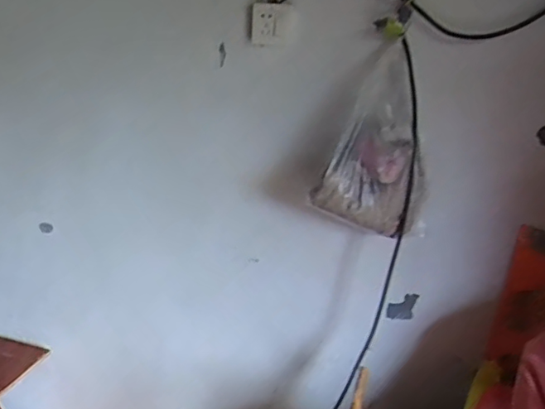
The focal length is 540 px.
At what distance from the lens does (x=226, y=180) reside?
127.6cm

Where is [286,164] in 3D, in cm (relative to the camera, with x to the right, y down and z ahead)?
(3.3, -9.1, 122.5)

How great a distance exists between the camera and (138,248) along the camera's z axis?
4.530ft

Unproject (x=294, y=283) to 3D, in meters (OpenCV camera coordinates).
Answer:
(0.051, 0.183, 1.257)

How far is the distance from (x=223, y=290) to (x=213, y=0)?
2.216 feet

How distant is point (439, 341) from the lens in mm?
1207

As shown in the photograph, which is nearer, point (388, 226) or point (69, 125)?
point (388, 226)

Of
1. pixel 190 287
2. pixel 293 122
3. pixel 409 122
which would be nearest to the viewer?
pixel 409 122

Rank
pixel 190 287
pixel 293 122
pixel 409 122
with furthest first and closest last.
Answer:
pixel 190 287, pixel 293 122, pixel 409 122

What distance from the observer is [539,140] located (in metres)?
1.008

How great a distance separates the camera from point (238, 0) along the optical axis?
117.7 centimetres

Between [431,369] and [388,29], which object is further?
[431,369]

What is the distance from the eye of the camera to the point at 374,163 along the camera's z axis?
105.5 cm

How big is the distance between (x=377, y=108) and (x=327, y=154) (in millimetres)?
180

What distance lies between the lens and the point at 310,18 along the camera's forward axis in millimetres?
1120

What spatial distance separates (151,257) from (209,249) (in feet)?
0.561

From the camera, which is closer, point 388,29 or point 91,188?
point 388,29

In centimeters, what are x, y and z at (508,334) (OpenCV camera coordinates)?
(49.6, 27.4, 113.9)

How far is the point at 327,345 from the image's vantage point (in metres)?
1.277

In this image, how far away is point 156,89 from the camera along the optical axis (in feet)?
4.304

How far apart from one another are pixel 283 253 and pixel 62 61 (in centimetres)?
73.8

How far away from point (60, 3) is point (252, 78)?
556mm

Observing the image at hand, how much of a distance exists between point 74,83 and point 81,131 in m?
0.120
